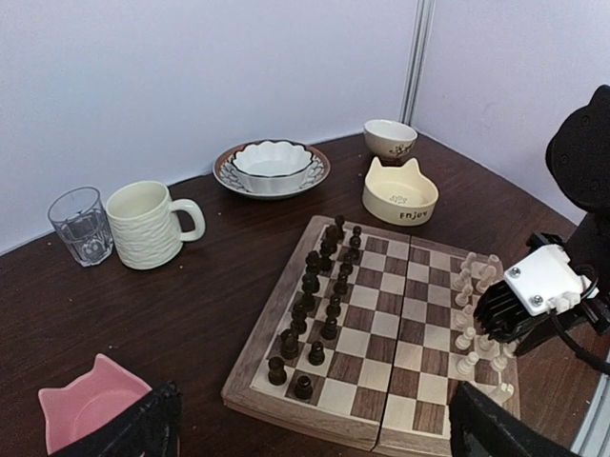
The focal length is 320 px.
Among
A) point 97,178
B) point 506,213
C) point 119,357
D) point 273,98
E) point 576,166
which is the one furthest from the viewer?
point 273,98

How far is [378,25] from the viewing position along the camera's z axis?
2.160 feet

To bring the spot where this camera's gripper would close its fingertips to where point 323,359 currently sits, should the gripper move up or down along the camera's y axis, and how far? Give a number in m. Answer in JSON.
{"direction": "down", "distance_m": 0.062}

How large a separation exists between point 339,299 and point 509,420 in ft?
0.84

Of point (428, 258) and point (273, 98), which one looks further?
point (273, 98)

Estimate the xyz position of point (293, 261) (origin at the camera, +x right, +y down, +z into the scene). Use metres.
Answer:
(-0.026, 0.029, 0.392)

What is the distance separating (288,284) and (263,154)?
308 millimetres

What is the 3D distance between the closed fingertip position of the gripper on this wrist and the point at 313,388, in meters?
0.19

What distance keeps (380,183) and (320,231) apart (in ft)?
0.62

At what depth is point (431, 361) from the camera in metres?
0.29

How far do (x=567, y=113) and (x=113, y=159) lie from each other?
929 mm

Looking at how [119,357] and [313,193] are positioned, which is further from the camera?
[313,193]

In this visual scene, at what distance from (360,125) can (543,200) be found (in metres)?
0.52

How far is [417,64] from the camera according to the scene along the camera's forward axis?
0.79 metres

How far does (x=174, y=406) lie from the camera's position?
0.09m

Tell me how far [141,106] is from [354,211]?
1.334ft

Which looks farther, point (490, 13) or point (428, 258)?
point (490, 13)

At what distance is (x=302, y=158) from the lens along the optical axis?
0.56 meters

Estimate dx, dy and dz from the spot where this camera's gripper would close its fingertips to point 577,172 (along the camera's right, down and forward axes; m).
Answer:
(0.143, -0.089, 0.040)

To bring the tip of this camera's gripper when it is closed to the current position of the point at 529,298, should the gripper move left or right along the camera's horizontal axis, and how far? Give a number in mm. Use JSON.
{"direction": "right", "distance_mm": 133}

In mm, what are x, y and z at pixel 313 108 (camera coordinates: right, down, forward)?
(-2, -297, 693)

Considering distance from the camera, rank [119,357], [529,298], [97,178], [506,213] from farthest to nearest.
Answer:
[506,213] → [97,178] → [119,357] → [529,298]

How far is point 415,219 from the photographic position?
490mm

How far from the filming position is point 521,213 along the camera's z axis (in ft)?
1.83

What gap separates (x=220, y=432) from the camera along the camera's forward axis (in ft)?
0.82

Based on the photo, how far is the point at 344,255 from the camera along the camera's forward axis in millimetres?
375

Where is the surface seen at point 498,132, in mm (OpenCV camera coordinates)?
(469, -268, 698)
